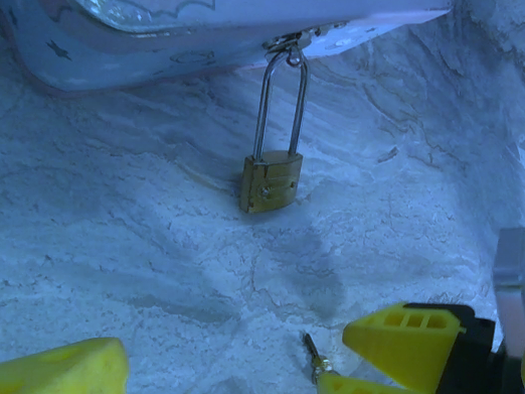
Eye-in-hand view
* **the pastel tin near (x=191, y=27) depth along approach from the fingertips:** 1.6 inches
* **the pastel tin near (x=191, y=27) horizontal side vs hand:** left
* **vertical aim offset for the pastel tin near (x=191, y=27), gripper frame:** up: 2.8 inches
